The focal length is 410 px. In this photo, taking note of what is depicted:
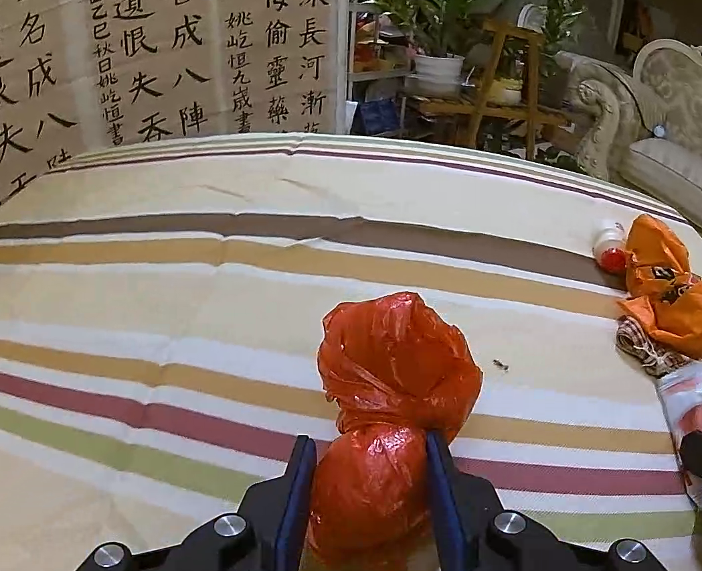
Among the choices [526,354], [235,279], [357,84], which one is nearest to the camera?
[526,354]

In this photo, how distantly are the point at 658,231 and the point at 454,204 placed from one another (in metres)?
0.147

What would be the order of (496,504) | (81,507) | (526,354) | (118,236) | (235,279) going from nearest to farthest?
(496,504)
(81,507)
(526,354)
(235,279)
(118,236)

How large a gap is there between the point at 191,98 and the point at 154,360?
79.6 cm

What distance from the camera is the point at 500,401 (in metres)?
0.158

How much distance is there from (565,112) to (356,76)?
712 mm

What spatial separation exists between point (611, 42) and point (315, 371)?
4672mm

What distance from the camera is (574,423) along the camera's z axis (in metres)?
0.148

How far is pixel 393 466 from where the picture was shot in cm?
9.6

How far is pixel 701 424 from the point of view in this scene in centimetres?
12.3

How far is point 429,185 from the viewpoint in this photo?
31.5 cm

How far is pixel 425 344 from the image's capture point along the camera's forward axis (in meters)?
0.111

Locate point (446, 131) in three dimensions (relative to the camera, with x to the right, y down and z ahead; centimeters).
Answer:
(31.6, -53.0, 130.6)

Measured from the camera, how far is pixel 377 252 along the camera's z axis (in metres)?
0.239

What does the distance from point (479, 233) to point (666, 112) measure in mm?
2077

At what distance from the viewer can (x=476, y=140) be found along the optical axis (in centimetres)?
116.7

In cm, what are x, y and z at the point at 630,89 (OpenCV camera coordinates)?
(104.1, -80.5, 118.1)

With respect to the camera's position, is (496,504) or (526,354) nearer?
(496,504)

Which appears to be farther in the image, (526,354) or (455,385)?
(526,354)

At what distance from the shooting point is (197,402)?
155mm

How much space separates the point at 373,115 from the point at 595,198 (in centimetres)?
118.3

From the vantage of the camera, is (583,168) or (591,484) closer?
(591,484)

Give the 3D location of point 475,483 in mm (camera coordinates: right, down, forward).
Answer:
(29, 45, 84)
